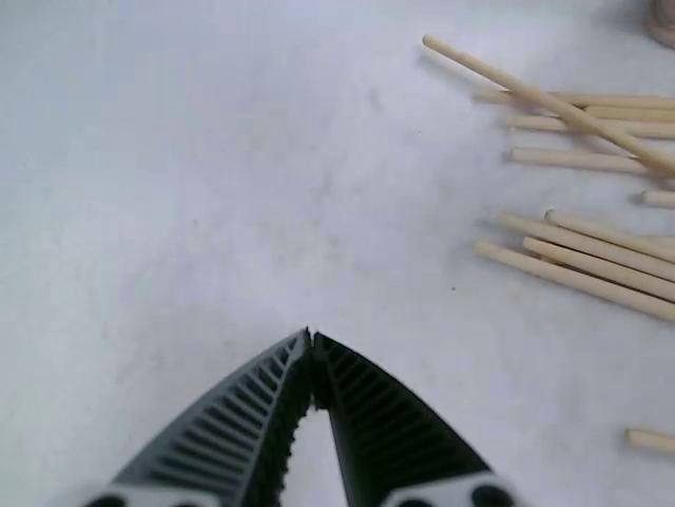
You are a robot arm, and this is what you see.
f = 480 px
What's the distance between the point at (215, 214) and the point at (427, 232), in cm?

8.8

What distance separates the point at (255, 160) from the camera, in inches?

8.1

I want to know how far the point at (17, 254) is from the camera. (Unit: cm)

22.0

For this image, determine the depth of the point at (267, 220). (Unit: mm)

195

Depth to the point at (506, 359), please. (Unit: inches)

6.3

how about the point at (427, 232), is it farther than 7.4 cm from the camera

Yes.

